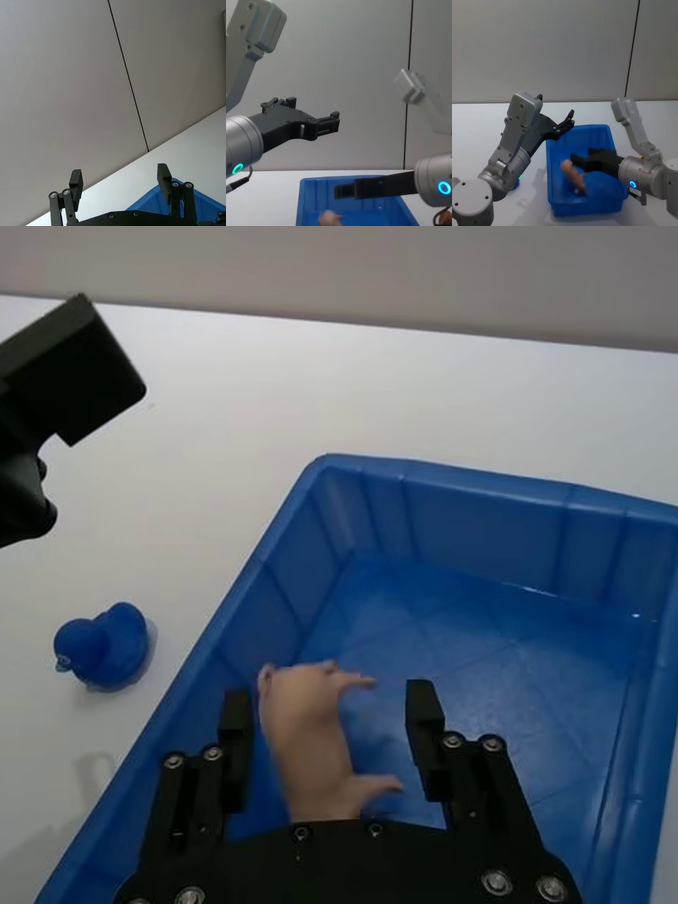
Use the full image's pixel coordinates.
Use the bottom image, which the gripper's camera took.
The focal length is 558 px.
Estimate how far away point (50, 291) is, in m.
0.689
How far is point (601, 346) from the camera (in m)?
0.393
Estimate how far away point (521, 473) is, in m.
0.346
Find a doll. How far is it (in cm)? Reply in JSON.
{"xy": [308, 745], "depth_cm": 22.4}
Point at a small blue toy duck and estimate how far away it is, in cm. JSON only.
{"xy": [103, 647], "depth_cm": 31.0}
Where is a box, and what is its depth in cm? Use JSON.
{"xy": [497, 487], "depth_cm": 25.1}
